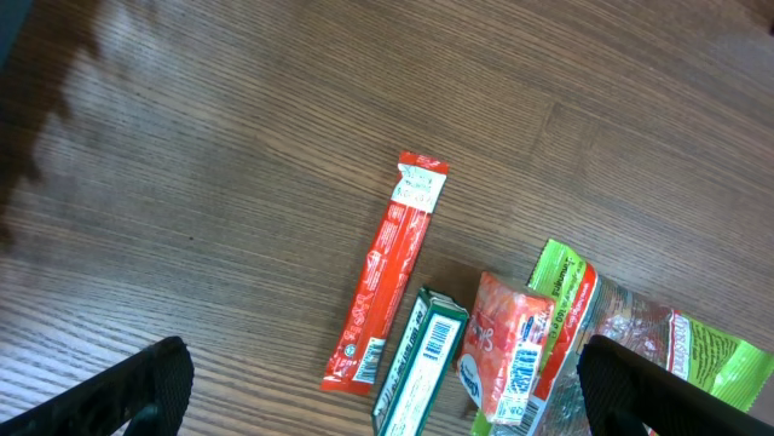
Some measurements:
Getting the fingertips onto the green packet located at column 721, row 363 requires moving 23.1 centimetres right, 13.5 centimetres down and 12.7 centimetres forward.
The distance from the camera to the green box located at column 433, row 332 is 22.3 centimetres.
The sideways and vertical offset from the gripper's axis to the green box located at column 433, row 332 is 2.7 centimetres right and 8.4 centimetres down.
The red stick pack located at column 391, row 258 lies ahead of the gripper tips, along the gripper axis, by 13.2 centimetres.
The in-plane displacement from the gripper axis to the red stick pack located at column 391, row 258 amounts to 0.3 centimetres right and 5.4 centimetres down.
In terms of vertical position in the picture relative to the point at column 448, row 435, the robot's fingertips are further up.
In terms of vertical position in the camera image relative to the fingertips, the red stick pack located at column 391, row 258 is further up.
